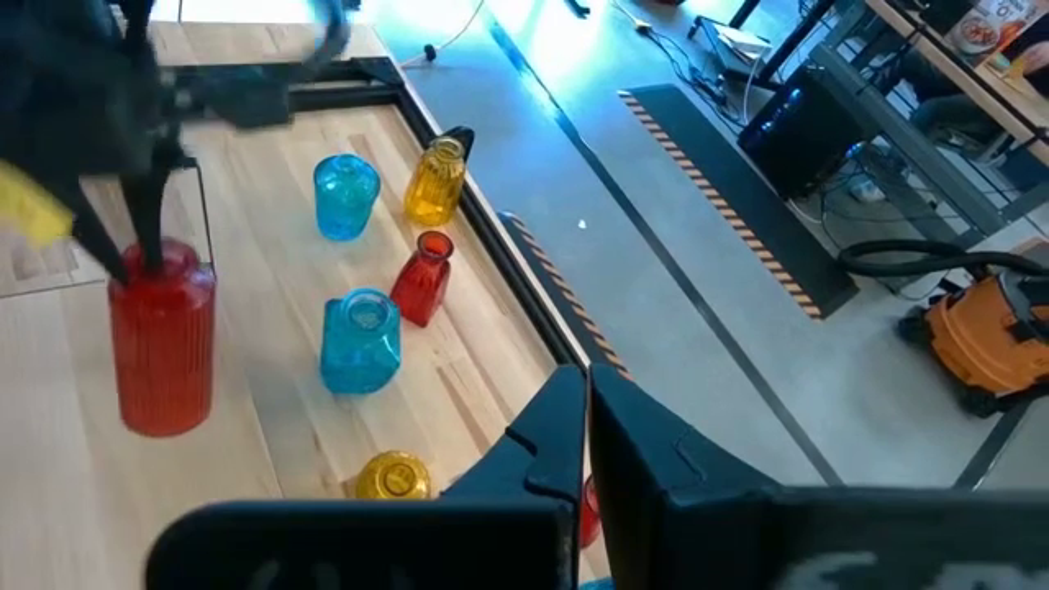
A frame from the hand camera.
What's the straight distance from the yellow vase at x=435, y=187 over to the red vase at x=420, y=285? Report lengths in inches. Roughly 5.7 inches.
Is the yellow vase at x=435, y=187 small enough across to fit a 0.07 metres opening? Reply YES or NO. YES.
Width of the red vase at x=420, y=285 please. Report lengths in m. Roughly 0.044 metres.
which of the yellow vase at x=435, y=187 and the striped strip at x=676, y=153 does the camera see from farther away The striped strip.
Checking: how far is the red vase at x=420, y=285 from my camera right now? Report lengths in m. Roughly 0.555 metres.
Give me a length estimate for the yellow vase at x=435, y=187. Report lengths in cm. Roughly 11.2 centimetres.
